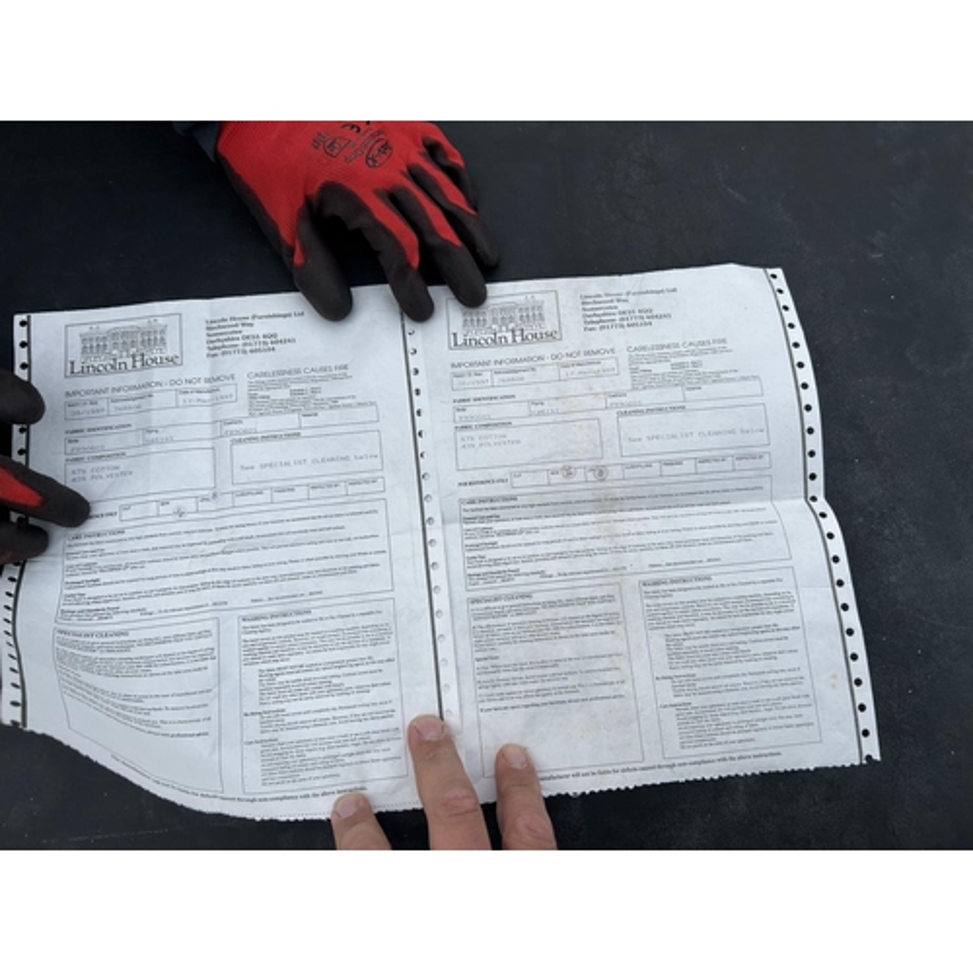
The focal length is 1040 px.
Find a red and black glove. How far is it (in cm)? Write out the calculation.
Pixel: (362, 199)
Endpoints: (216, 144), (495, 259)
Apparent size = √((495 − 216)² + (259 − 144)²) = 302 px
Real size ≈ 14.2 cm
Distance from the camera = focal length × real size ÷ apparent size = 1040 × 14.2 ÷ 302 = 48.9 cm
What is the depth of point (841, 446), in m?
0.49
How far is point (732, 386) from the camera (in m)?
0.49
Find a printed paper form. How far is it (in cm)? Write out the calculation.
Pixel: (232, 553)
Endpoints: (205, 304), (259, 814)
Apparent size = √((259 − 205)² + (814 − 304)²) = 513 px
Real size ≈ 23.3 cm
Distance from the camera = focal length × real size ÷ apparent size = 1040 × 23.3 ÷ 513 = 47.2 cm
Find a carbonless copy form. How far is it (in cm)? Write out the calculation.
Pixel: (643, 532)
Endpoints: (576, 283), (709, 773)
Apparent size = √((709 − 576)² + (773 − 283)²) = 508 px
Real size ≈ 23.4 cm
Distance from the camera = focal length × real size ÷ apparent size = 1040 × 23.4 ÷ 508 = 47.9 cm
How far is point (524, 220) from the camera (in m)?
0.51
